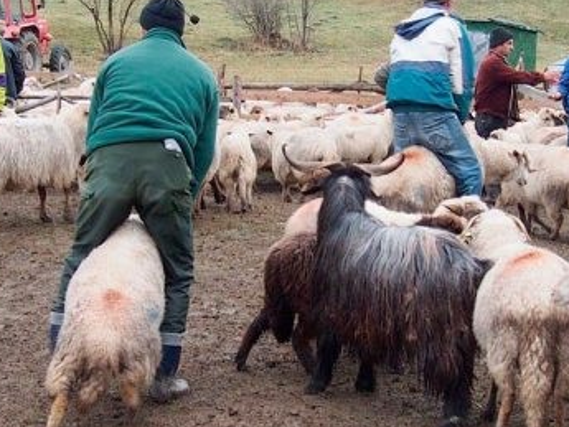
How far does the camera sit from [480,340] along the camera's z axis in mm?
5243

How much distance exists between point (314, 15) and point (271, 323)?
33849 millimetres

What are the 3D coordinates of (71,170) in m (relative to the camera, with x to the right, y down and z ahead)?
(-2.09, -0.42, 10.53)

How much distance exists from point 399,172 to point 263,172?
19.6 feet

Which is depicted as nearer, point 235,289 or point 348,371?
point 348,371

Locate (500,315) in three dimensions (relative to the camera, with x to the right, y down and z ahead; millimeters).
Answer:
(1013, 478, 5069)

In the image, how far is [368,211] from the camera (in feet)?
20.3

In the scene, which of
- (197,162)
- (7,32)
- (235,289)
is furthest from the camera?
(7,32)

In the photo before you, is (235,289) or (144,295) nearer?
(144,295)

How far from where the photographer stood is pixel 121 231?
5792 millimetres

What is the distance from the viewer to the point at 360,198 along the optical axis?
603 cm

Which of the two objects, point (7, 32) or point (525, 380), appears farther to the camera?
point (7, 32)

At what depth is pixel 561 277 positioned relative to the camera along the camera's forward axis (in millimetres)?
4927

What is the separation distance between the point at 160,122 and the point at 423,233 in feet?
4.92

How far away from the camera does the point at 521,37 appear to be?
2502cm

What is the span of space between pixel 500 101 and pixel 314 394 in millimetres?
5734

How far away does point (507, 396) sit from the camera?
5070mm

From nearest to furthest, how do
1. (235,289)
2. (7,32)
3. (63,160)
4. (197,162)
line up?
(197,162) < (235,289) < (63,160) < (7,32)

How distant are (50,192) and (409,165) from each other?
628cm

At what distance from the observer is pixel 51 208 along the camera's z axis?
11.2m

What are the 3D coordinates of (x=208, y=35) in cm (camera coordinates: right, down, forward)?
(-246, -578, 3468)

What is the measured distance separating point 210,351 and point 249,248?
2829mm

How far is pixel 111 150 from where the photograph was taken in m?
5.66
